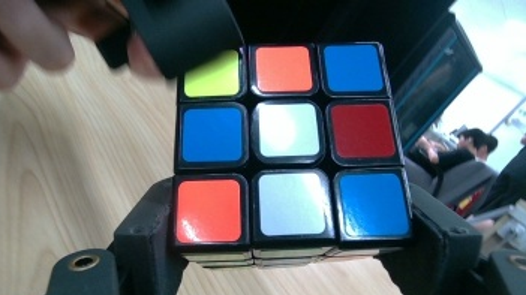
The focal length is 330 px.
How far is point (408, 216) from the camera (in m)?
0.076
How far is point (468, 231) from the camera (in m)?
0.067
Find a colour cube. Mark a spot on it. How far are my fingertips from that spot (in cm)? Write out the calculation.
Where the fingertips would meet: at (281, 198), depth ≈ 11.2 cm
Colour cube: at (292, 198), depth ≈ 7.6 cm
Ahead = object depth - fingertip depth = 7.6 - 11.2 = -3.6 cm
Right of the fingertips ≈ 0.0 cm
Down from the fingertips ≈ -0.2 cm
Total distance = √(ahead² + right² + down²) = √((-3.6)² + 0.0² + (-0.2)²) = 3.6 cm
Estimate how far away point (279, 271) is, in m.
0.241
